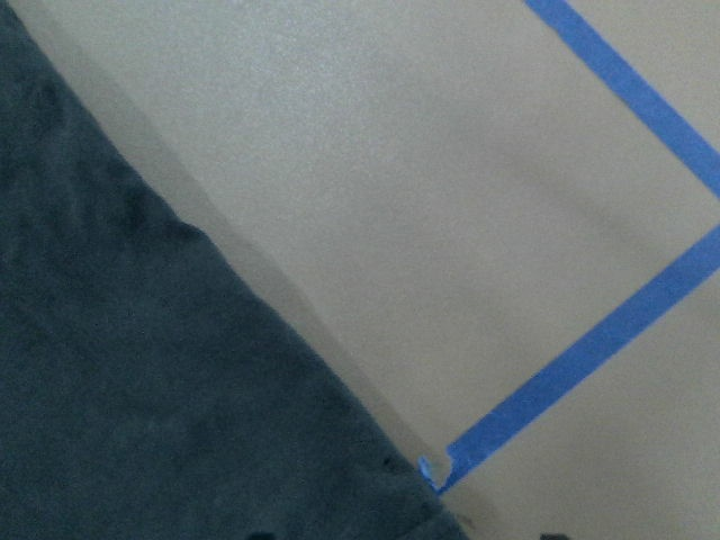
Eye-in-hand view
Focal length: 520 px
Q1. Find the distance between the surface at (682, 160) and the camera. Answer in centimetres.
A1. Roughly 16.5 cm.

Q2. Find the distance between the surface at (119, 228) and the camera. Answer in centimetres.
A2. 18.2 cm.

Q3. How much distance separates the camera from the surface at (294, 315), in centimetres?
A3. Around 17.4 cm.

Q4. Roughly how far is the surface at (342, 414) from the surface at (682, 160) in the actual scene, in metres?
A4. Estimated: 0.135 m.

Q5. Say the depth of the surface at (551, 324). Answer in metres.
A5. Approximately 0.164 m.

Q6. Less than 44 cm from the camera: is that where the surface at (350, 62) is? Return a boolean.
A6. True

